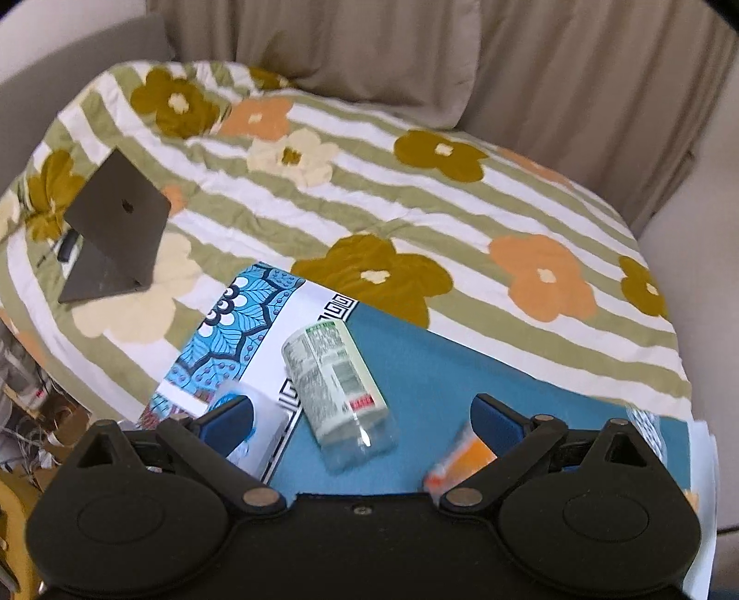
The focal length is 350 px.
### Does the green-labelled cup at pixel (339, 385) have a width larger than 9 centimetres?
no

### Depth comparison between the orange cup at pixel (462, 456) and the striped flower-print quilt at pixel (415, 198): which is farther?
the striped flower-print quilt

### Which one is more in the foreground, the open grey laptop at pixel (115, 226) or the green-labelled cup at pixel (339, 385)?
the green-labelled cup

